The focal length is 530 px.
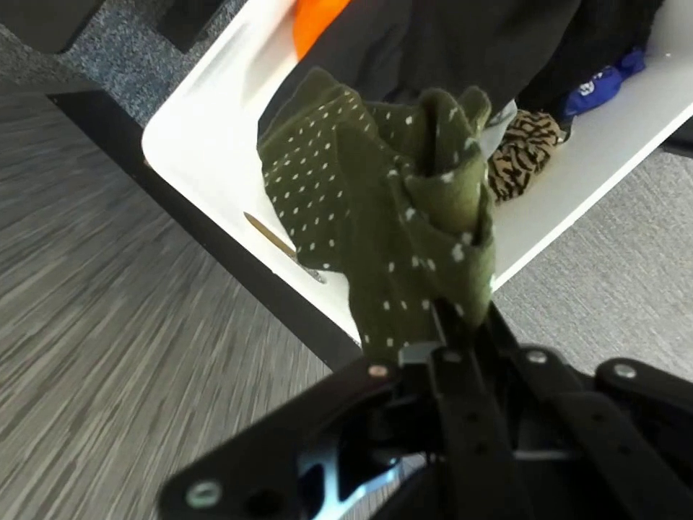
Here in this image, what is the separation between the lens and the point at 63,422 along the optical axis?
0.502m

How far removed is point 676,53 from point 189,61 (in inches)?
39.31

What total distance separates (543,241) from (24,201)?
24.57 inches

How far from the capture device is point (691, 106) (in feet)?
1.335

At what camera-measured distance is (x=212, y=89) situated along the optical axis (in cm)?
43.4

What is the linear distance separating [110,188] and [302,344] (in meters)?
0.471

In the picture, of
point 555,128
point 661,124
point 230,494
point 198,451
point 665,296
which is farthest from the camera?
point 665,296

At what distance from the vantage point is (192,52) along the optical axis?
1178 millimetres

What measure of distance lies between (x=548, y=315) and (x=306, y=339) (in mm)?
727

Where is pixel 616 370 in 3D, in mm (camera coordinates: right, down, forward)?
(61, 25, 118)

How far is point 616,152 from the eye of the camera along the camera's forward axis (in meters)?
0.445

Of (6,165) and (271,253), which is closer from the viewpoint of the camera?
(271,253)

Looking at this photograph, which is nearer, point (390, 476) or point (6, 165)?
point (390, 476)

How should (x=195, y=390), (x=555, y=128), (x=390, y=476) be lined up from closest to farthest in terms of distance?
(x=390, y=476)
(x=555, y=128)
(x=195, y=390)

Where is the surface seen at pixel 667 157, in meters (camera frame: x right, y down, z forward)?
(0.811, -0.260, 1.309)

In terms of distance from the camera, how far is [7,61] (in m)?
1.171

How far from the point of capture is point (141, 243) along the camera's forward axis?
85.3 cm

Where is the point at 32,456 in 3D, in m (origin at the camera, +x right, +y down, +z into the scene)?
(-0.262, 0.164, 0.453)

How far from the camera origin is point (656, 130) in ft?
1.373

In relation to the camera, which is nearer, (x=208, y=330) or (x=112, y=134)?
(x=208, y=330)

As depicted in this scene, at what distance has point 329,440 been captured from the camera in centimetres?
10.1

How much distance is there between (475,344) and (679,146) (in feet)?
4.198

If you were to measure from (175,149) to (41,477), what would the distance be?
292 millimetres
